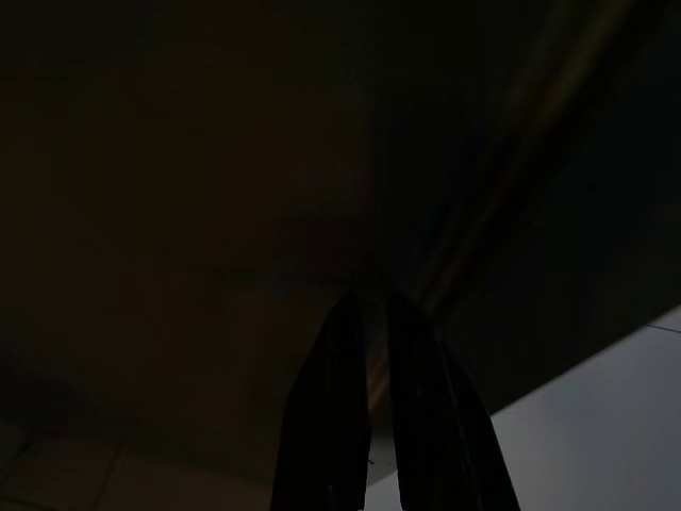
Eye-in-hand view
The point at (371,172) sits 78mm from the camera.
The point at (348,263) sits 100mm from the camera.
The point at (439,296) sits 99mm from the camera.
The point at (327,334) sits 89mm from the camera.
